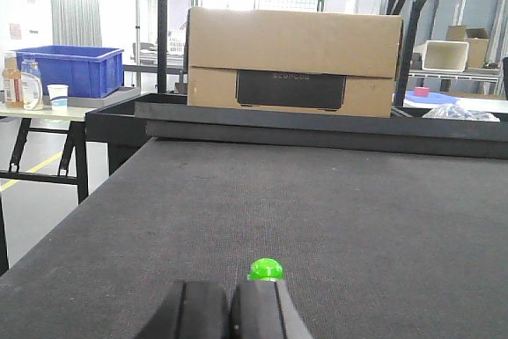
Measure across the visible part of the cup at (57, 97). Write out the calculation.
Real span ≈ 8.5 cm
Edge pixels: (57, 84), (57, 110)
Apparent span = 110 - 84 = 26 px
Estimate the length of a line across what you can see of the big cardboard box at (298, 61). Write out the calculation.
Real span ≈ 46.6 cm
Edge pixels: (188, 57), (396, 66)
Apparent span = sqrt((396 - 188)^2 + (66 - 57)^2) = 208 px
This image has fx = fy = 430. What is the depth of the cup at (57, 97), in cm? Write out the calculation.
Depth = focal length * real span / apparent span = 430 * 8.5 / 26 = 140.6 cm
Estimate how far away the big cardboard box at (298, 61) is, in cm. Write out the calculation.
Depth = focal length * real span / apparent span = 430 * 46.6 / 208 = 96.3 cm
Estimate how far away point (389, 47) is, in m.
0.956
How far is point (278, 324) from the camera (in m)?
0.092
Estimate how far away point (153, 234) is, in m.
0.534
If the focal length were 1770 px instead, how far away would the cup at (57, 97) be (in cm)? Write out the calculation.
Depth = focal length * real span / apparent span = 1770 * 8.5 / 26 = 578.7 cm
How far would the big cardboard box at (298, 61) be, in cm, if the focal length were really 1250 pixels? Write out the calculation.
Depth = focal length * real span / apparent span = 1250 * 46.6 / 208 = 280.0 cm
